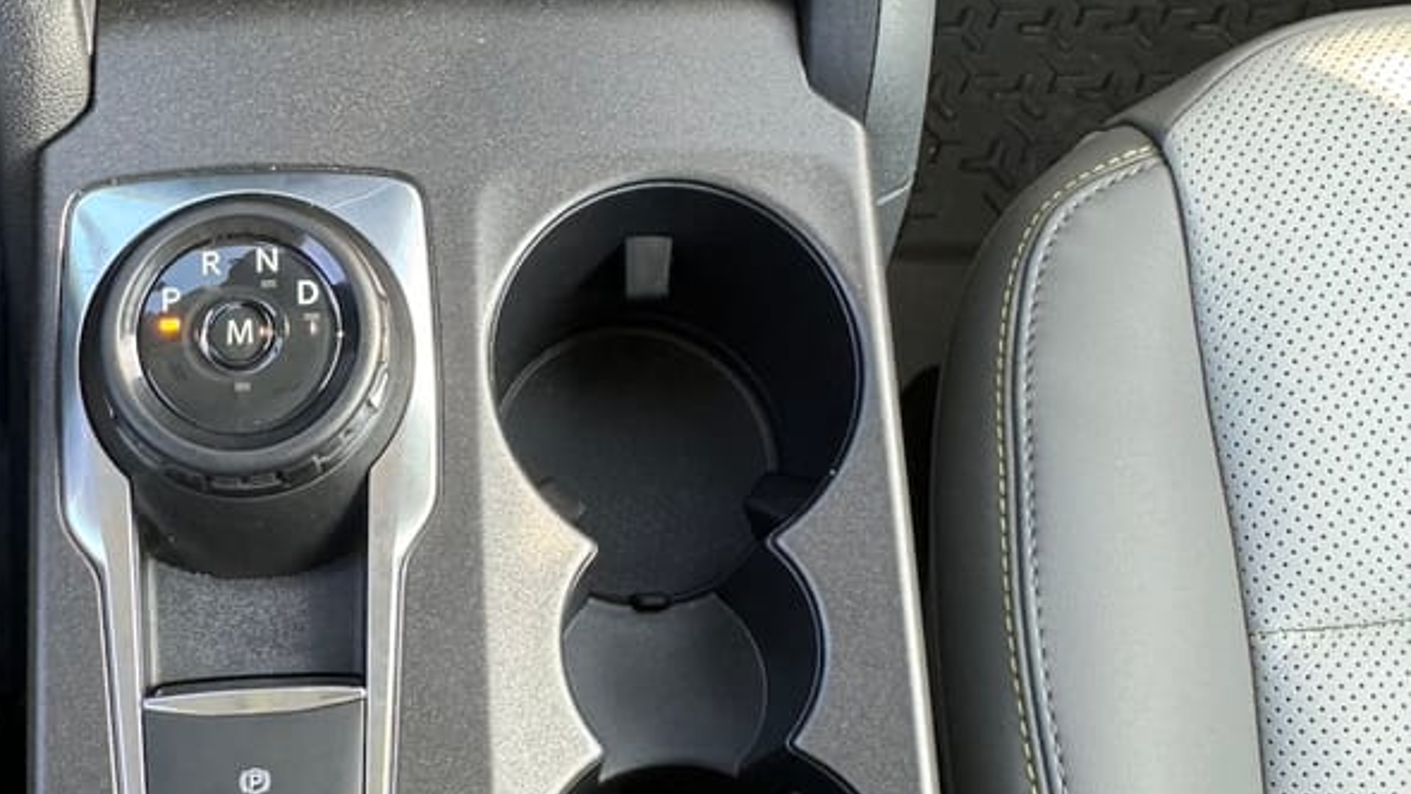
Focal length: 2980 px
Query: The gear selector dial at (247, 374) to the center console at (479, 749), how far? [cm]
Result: roughly 9.5cm
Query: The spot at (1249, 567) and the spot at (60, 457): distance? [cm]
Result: roughly 26.3cm
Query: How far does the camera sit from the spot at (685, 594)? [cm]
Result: roughly 72.6cm
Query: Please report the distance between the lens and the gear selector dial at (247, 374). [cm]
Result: roughly 61.5cm
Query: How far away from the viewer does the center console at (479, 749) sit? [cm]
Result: roughly 63.3cm
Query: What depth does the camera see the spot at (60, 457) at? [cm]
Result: roughly 65.3cm
